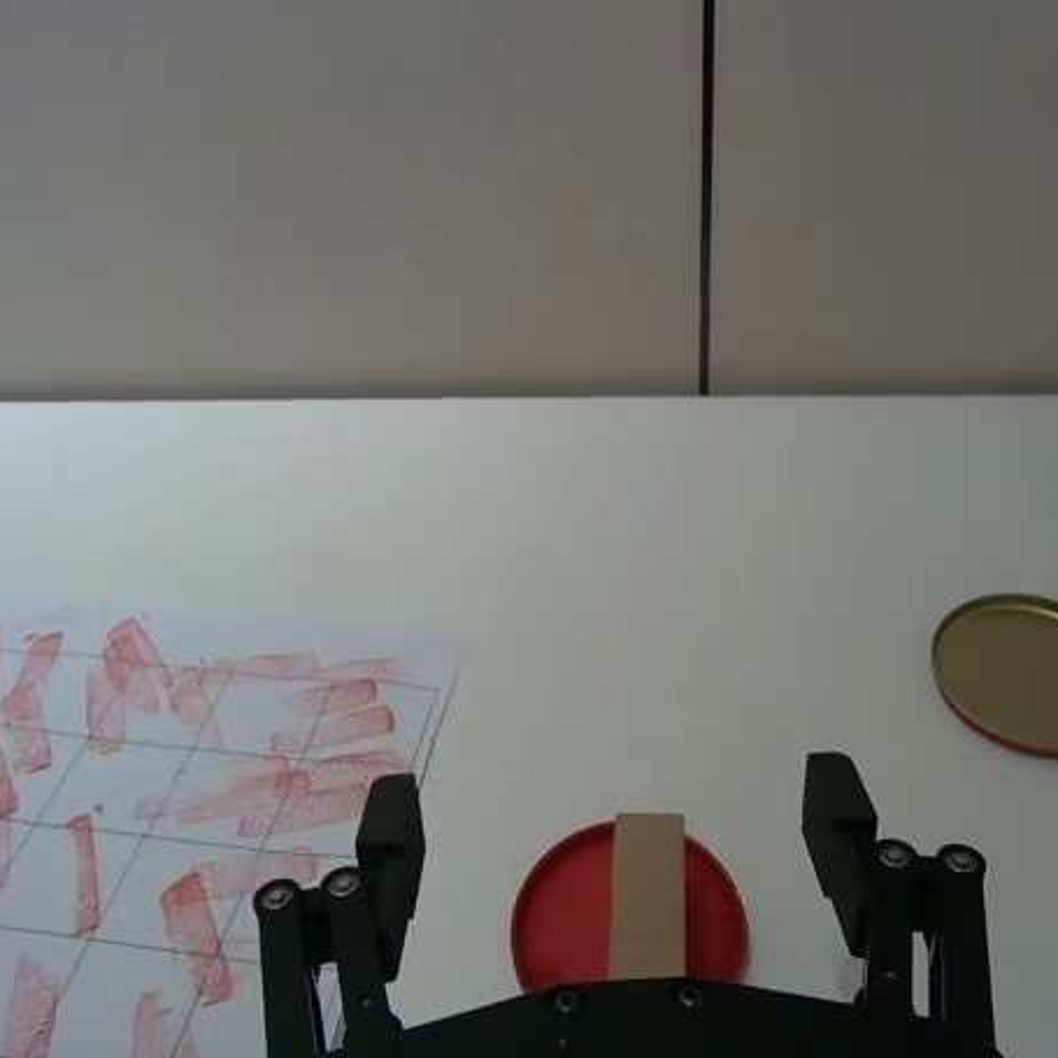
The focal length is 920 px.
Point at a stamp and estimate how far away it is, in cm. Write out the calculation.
Pixel: (649, 894)
Endpoints: (611, 895), (683, 897)
Size in pixels = sqrt((683 - 611)**2 + (897 - 895)**2) = 72 px
Physical size ~ 1.7 cm
Depth = focal length * physical size / size in pixels = 920 * 1.7 / 72 = 21.7 cm
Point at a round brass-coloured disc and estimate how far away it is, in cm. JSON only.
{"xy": [1038, 673], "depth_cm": 30.6}
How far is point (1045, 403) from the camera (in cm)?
41.3
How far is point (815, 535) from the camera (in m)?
0.36
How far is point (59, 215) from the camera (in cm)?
39.7
